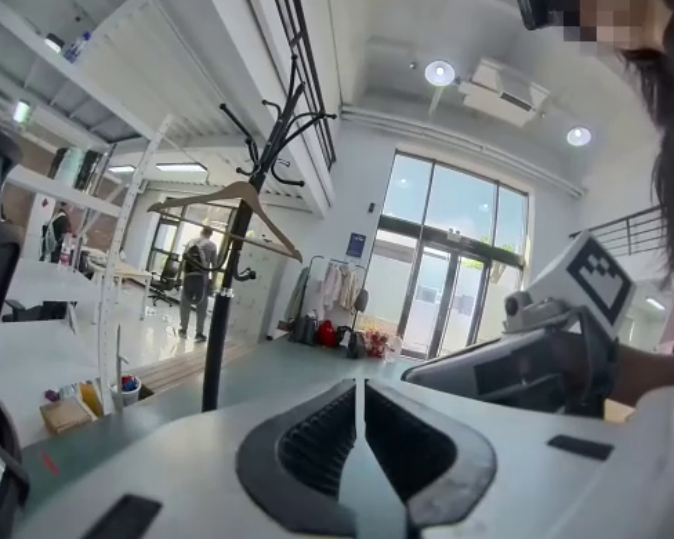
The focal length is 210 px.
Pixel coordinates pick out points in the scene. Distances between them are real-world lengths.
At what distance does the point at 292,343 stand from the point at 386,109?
504.8cm

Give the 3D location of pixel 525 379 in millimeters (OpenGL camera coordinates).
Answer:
(117, -70, -91)

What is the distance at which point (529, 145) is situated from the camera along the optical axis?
3.246 m

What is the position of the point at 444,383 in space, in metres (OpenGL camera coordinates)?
(0.068, -0.074, -0.113)

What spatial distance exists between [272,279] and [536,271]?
5.420m

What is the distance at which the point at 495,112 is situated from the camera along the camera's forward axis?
295.4 cm

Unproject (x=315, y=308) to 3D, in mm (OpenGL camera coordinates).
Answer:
(-385, -700, -3672)

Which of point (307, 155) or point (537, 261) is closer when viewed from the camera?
point (307, 155)

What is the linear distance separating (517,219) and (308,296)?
4985mm

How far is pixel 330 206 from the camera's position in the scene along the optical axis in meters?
4.046

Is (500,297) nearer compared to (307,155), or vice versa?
(307,155)

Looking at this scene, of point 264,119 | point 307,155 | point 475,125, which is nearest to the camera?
point 264,119

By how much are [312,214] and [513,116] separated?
4641 millimetres

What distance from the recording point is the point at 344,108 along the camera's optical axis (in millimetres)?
3910

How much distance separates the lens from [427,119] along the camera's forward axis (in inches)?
142.67

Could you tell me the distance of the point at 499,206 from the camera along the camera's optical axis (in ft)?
12.726

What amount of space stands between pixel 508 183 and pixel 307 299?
17.274ft

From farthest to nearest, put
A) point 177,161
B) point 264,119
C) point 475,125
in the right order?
point 475,125 → point 177,161 → point 264,119

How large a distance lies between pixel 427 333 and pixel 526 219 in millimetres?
3647

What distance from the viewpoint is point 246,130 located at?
57.8 cm

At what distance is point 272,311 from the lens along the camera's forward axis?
153.59 inches

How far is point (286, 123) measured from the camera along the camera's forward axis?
612 millimetres
